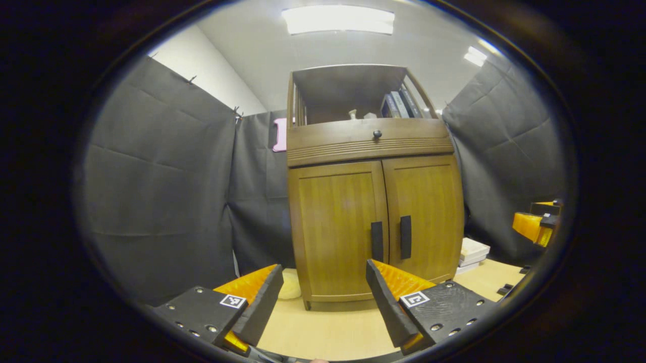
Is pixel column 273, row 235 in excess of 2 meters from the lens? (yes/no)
No.

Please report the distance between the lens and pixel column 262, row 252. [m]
1.022 meters.

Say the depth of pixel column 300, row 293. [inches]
20.8 inches.

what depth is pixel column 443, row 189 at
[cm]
41.4 centimeters.

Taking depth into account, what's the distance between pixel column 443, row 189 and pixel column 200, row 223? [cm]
121.3 centimeters.

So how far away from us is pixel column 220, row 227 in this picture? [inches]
35.5 inches.

